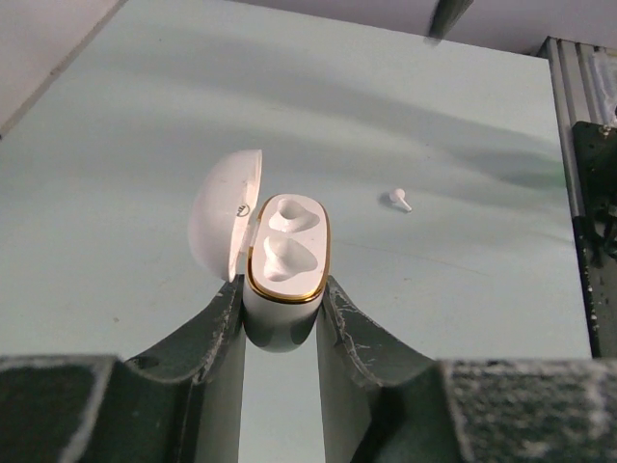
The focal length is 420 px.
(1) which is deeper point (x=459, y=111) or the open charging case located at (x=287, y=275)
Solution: In this photo, of point (x=459, y=111) and the open charging case located at (x=287, y=275), the more distant one is point (x=459, y=111).
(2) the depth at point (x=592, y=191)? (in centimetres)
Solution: From the lens, point (x=592, y=191) is about 51.5 cm away.
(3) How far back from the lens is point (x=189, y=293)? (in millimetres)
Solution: Point (x=189, y=293) lies at roughly 411 mm from the camera.
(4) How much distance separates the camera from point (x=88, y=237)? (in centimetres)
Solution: From where the picture was taken, point (x=88, y=237) is about 43.6 cm away.
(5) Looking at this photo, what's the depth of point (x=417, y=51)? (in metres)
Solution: The range from the camera to point (x=417, y=51) is 0.668 m.
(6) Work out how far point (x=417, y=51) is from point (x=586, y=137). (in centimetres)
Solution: As the crow flies, point (x=417, y=51) to point (x=586, y=137) is 27.4 cm.
